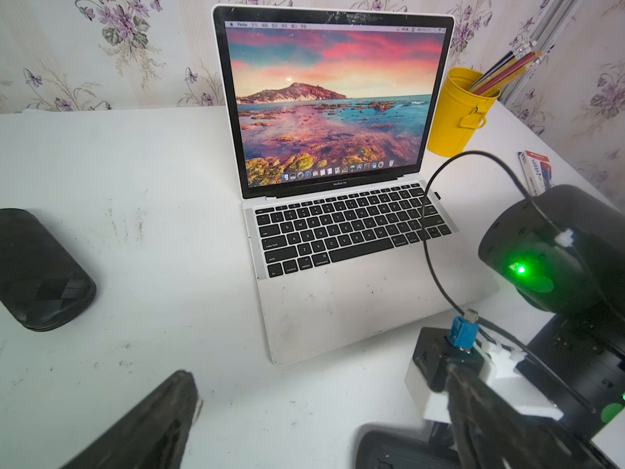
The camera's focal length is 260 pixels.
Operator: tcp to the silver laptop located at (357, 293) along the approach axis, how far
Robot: 19.2 centimetres.
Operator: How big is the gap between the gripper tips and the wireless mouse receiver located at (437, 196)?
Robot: 40.3 centimetres.
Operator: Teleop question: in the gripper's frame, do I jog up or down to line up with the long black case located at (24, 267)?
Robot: Down.
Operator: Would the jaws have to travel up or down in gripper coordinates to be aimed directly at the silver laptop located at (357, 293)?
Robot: Down.
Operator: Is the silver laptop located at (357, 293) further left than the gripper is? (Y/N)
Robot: N.
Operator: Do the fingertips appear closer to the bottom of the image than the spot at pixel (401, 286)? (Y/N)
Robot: Y.
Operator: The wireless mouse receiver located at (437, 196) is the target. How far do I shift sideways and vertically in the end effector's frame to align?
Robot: Right: 18.9 centimetres / down: 6.0 centimetres.
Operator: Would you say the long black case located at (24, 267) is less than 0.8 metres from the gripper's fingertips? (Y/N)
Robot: Y.
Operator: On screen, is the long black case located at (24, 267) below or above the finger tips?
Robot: Above.
